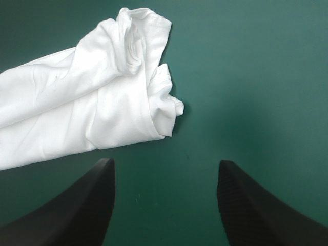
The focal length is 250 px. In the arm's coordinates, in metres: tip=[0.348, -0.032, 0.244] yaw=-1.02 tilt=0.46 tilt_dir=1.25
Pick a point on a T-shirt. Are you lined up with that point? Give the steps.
T-shirt: pixel (103, 92)
Going straight down, the gripper lands at: (209, 139)
Error right in the picture ≈ -0.112 m
Error up in the picture ≈ 0.049 m
Picture right, in the arm's axes = (cos(yaw), sin(yaw)) = (cos(-1.02), sin(-1.02)) = (0.523, -0.852)
Picture up, in the arm's axes = (-sin(yaw), cos(yaw)) = (0.852, 0.523)
Move = error right × picture right + error up × picture up = -0.112 × (0.523, -0.852) + 0.049 × (0.852, 0.523) = (-0.017, 0.121) m
Target = tip + move = (0.348, -0.032) + (-0.017, 0.121) = (0.331, 0.089) m
Distance to move = √((-0.017)² + 0.121²) = 0.122 m
Lined up (within 0.02 m)? 0.122 ≥ 0.02, so no
